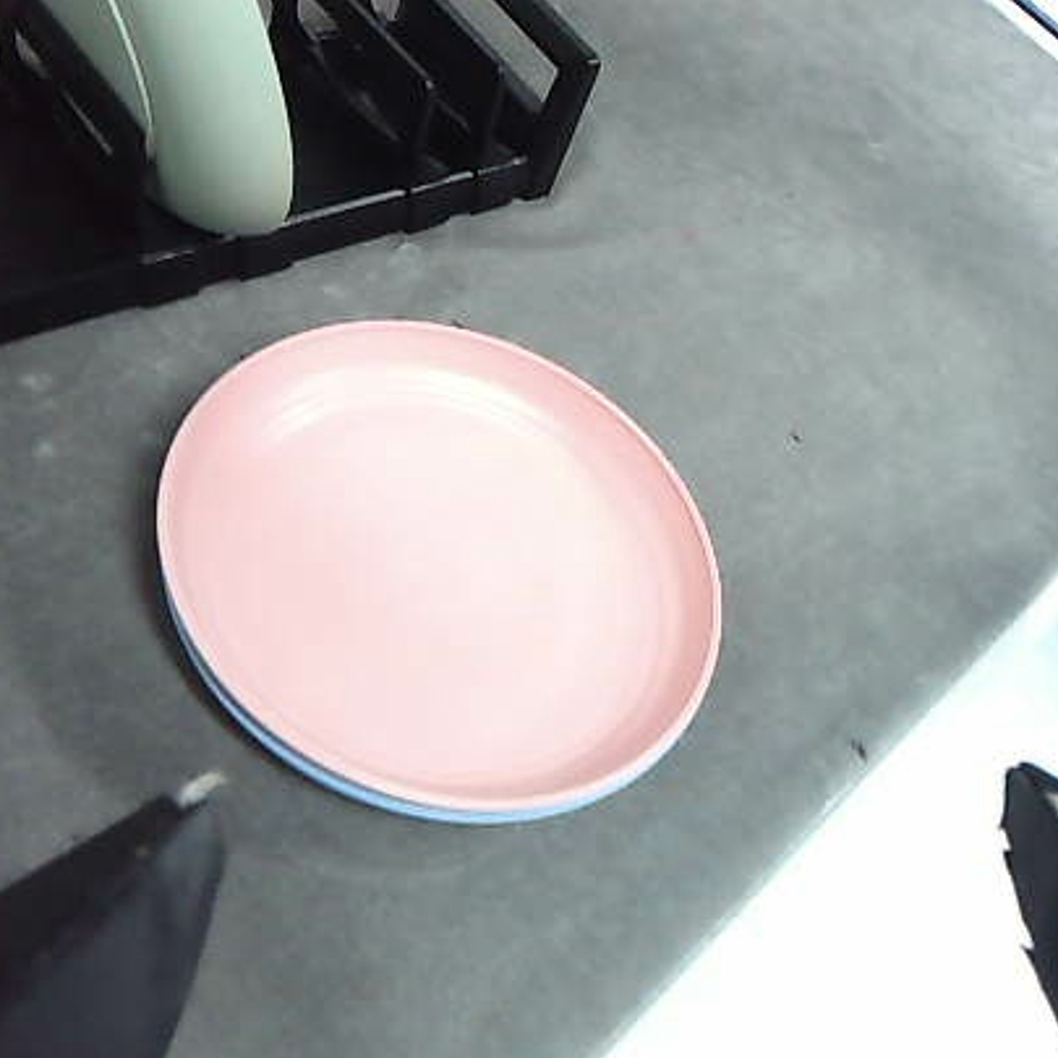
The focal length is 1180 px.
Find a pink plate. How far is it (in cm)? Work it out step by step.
Location: (442, 570)
Endpoints: (163, 569), (714, 569)
Size in pixels = 714 - 163 = 551 px
True size ≈ 19.9 cm
Distance from the camera = focal length × true size / size in pixels = 1180 × 19.9 / 551 = 42.6 cm
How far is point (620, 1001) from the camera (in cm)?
37.7
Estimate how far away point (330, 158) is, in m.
0.55
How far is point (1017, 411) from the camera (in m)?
0.64
